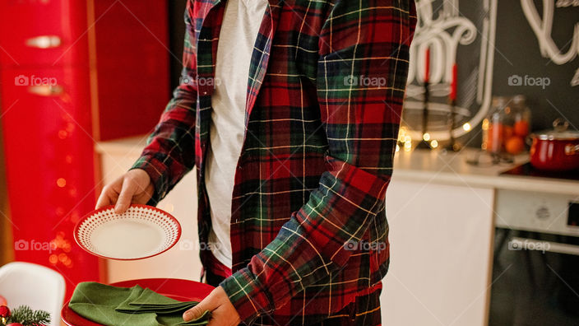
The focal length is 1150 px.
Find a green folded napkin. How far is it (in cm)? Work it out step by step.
Position in the image: (132, 308)
Endpoints: (71, 300), (207, 321)
Apparent size = sqrt((207 - 71)^2 + (321 - 300)^2) = 138 px
Physical size: about 22.1 cm
Distance from the camera = focal length * physical size / apparent size = 1150 * 22.1 / 138 = 184.2 cm
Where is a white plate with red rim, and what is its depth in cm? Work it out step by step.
Position in the image: (127, 232)
Endpoints: (75, 234), (181, 230)
Apparent size = sqrt((181 - 75)^2 + (234 - 230)^2) = 106 px
Physical size: about 19.3 cm
Distance from the camera = focal length * physical size / apparent size = 1150 * 19.3 / 106 = 209.4 cm
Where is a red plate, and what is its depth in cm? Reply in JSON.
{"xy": [153, 285], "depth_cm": 199.6}
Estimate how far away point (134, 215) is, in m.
2.119
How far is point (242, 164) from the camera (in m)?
2.016
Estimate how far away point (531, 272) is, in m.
2.929
